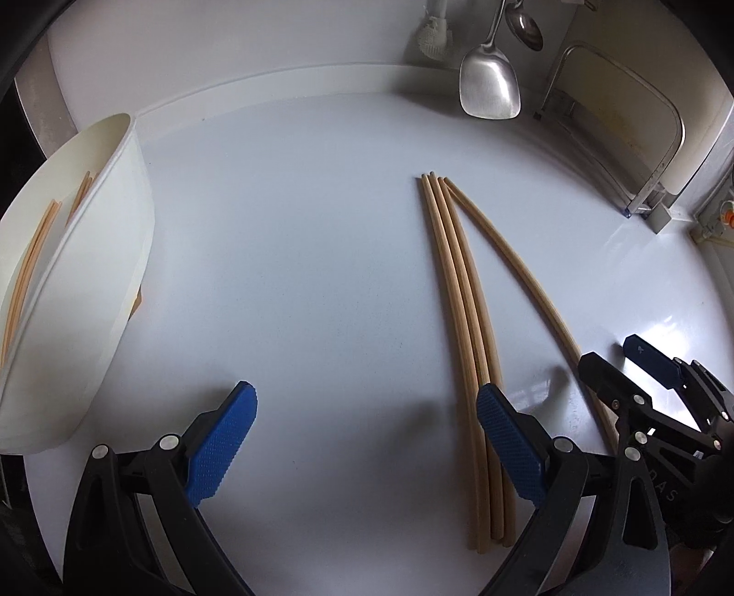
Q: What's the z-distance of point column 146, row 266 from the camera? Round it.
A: It's roughly 15 centimeters from the lens.
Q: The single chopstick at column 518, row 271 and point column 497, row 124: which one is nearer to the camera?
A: The single chopstick at column 518, row 271 is the nearer one.
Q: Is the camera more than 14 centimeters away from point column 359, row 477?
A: No.
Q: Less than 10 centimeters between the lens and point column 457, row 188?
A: No.
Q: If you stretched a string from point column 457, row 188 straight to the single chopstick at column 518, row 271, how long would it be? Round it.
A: The distance is about 8 centimeters.
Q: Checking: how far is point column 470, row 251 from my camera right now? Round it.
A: Roughly 16 centimeters from the viewpoint.
